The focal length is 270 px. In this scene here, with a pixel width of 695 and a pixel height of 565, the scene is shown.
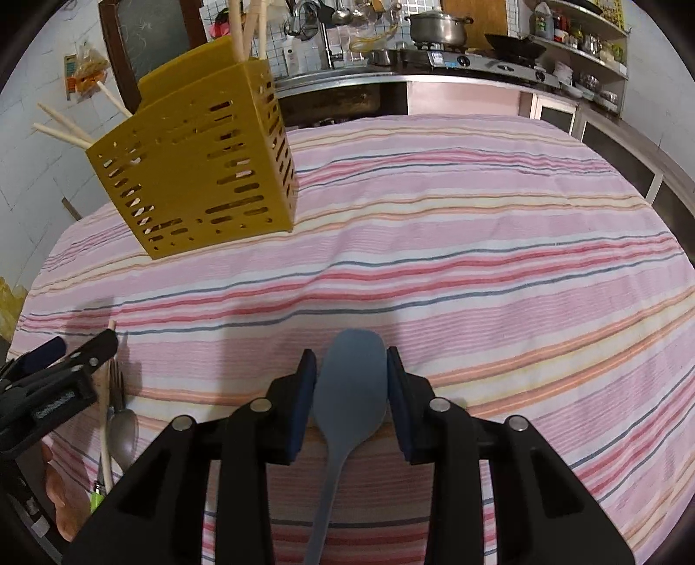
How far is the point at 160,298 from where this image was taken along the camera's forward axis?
170 millimetres

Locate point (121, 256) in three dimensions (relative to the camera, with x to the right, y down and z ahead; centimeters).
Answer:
(-25.3, -3.3, 21.8)

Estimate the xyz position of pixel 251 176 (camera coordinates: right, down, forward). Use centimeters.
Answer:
(-6.5, -7.3, 16.2)

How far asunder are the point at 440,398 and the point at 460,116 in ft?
1.270

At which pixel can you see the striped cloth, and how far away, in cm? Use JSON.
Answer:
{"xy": [478, 269], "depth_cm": 14.7}

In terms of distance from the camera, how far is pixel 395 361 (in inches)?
4.04

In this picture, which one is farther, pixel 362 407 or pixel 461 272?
pixel 461 272

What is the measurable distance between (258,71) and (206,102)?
0.132 ft

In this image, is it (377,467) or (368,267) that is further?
(368,267)

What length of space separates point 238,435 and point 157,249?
0.700ft

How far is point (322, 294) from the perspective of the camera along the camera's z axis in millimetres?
150

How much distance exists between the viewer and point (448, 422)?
0.219 feet

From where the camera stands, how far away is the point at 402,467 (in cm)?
9.1

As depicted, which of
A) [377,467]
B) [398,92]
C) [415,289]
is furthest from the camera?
[398,92]

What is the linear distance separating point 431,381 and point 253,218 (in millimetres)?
162

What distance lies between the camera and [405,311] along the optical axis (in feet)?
0.450

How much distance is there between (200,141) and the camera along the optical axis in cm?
13.5

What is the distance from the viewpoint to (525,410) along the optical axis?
9.5cm
